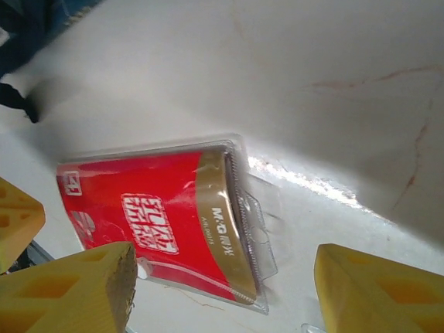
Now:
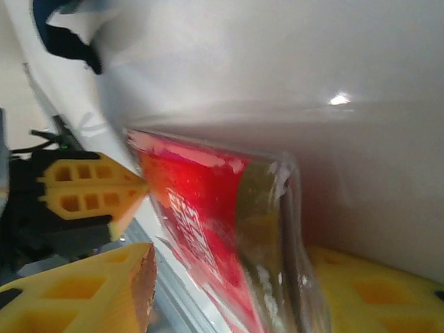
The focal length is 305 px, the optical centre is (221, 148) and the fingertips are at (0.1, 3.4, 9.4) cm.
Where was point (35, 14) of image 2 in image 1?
out of view
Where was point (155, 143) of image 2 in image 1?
[100, 165]
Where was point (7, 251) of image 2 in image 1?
out of view
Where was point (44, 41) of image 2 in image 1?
out of view
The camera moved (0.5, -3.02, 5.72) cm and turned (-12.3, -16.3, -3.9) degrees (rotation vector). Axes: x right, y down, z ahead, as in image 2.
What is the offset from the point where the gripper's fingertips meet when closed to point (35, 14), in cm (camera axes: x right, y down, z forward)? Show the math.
In image 1: out of view, so can't triangulate
Estimated depth ≈ 16.2 cm
Right of the camera = (x − centre x) × depth / focal length = (35 − 221) × 16.2 / 305 = -9.9 cm
Down from the camera = (y − centre y) × depth / focal length = (14 − 148) × 16.2 / 305 = -7.1 cm
From the fingertips = (right, down, depth) − fingertips = (-9.9, -7.1, 16.2) − (0.1, 3.4, 9.4) = (-10.0, -10.5, 6.8) cm
Between the fingers? no
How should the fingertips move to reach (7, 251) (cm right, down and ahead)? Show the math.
In image 1: out of view, so can't triangulate
Estimated depth ≈ 14.7 cm
Right of the camera ≈ -10.5 cm
Down from the camera ≈ 5.0 cm
From the fingertips = (right, down, depth) − fingertips = (-10.5, 5.0, 14.7) − (0.1, 3.4, 9.4) = (-10.6, 1.6, 5.3) cm
Between the fingers? no
